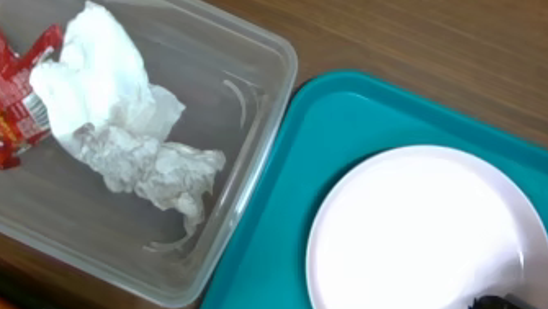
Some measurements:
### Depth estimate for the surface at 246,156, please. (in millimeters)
About 425 mm.

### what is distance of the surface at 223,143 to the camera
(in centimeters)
Close to 43.1 cm.

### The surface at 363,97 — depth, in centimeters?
Roughly 44.8 cm from the viewpoint.

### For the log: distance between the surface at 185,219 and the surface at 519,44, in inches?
~12.4 in

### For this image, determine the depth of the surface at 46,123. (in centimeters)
Roughly 40.2 cm from the viewpoint.

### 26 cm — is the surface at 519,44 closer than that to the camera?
No.

